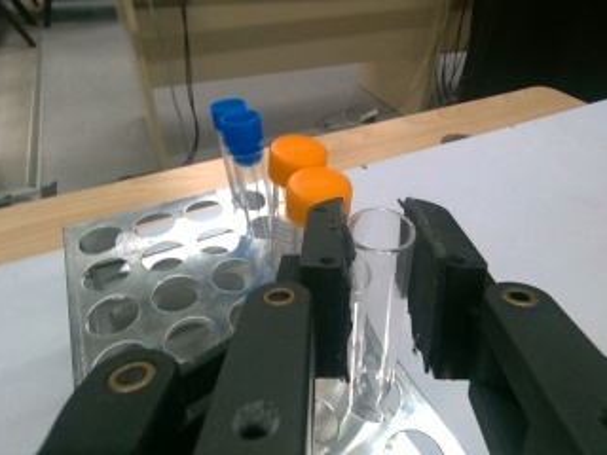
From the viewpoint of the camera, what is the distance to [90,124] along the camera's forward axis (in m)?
1.928

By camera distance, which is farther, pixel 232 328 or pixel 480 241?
pixel 480 241

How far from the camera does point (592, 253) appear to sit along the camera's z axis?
290mm

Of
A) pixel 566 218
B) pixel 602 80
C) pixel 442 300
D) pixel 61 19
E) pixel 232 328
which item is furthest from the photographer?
pixel 61 19

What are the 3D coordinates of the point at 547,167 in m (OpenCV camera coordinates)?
(0.235, -0.058, 0.380)

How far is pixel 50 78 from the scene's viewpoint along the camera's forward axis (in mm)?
2350

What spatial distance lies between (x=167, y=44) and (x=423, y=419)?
1.440 metres

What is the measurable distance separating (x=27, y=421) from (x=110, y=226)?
0.101m

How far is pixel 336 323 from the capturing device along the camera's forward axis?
0.082 metres

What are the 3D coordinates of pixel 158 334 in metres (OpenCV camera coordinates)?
(-0.051, 0.038, 0.151)

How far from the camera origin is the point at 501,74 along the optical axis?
133.8 cm

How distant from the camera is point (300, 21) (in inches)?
57.61

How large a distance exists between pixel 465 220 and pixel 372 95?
2.016 meters

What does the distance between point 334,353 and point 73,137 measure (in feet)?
6.695

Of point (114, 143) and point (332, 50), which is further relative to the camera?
point (114, 143)

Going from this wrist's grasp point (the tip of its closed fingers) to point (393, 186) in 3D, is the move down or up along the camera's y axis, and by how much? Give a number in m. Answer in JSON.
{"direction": "up", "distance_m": 0.037}

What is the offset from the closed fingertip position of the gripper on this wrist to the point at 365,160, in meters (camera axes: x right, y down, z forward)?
(0.047, -0.072, 0.314)

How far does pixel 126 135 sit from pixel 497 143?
69.24 inches

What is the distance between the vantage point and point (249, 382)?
0.055 meters

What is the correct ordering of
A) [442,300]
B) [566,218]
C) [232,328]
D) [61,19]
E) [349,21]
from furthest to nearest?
1. [61,19]
2. [349,21]
3. [566,218]
4. [232,328]
5. [442,300]

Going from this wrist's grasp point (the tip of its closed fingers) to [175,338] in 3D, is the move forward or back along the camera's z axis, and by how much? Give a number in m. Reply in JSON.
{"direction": "forward", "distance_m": 0.038}

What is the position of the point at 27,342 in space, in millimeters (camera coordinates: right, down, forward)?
(-151, 63, 236)

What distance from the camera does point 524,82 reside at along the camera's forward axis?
1.322 meters

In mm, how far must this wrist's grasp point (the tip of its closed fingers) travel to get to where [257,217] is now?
98

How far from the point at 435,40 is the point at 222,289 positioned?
5.948 ft

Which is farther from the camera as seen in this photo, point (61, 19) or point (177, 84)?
point (61, 19)

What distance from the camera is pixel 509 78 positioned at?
1.337 m
